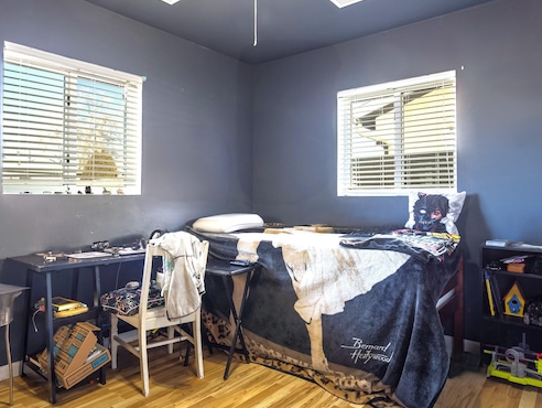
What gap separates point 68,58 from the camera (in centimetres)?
297

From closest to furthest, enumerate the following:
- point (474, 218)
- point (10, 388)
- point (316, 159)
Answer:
point (10, 388) < point (474, 218) < point (316, 159)

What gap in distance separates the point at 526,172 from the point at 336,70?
1882mm

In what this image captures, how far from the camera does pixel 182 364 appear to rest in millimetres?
2837

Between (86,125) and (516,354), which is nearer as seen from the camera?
(516,354)

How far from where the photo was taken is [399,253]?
86.5 inches

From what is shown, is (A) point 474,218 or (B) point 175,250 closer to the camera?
(B) point 175,250

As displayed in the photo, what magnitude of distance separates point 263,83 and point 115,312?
2.73 meters

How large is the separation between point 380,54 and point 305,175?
130 centimetres

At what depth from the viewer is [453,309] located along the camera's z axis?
9.26 feet

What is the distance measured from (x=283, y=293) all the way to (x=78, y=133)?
6.39ft

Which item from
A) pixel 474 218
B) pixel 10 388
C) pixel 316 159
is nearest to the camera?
pixel 10 388

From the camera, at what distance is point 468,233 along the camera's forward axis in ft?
9.42

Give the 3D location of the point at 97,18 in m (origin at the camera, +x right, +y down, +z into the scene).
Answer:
(-1.30, -1.40, 3.11)

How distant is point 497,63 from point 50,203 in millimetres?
3359

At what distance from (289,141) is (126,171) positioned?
5.16ft

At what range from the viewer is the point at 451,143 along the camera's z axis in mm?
3035

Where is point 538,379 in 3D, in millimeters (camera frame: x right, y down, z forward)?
(1634, 1075, 2259)

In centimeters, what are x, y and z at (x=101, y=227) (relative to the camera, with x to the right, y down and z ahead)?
(-128, 18, 313)

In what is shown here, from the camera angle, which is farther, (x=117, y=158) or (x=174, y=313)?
(x=117, y=158)

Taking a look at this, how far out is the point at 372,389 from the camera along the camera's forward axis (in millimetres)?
2215

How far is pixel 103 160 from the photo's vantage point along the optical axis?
3220 millimetres

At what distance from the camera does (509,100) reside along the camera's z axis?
2.72 m
